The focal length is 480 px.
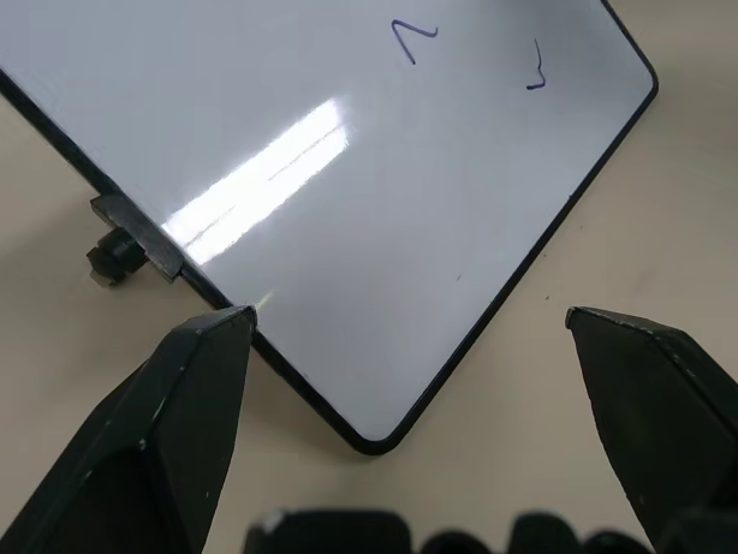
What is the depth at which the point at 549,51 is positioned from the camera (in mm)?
222

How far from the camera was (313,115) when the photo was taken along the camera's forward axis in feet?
0.558

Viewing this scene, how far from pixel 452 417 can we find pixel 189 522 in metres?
0.120

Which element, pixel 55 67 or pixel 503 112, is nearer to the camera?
pixel 55 67

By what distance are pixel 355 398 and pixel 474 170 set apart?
10.2 cm

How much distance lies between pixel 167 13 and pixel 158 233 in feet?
0.251

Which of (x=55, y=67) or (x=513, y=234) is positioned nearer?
(x=55, y=67)

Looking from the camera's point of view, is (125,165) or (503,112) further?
(503,112)

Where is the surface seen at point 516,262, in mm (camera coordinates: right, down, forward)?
(59, -6, 191)

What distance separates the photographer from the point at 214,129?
156 millimetres

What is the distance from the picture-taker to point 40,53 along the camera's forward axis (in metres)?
0.141

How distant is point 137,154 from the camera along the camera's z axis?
14.6 centimetres

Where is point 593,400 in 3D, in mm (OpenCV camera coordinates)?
(45, 25, 94)

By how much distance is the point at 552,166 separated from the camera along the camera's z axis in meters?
0.209

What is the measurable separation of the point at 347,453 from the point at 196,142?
0.388 feet

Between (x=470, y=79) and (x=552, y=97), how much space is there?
4.5 cm

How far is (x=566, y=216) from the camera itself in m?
0.212

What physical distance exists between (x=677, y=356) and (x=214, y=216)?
129 millimetres

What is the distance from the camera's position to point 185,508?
6.6 cm

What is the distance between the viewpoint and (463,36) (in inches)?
7.99

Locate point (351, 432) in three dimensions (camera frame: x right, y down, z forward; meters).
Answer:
(-0.006, 0.050, 0.153)
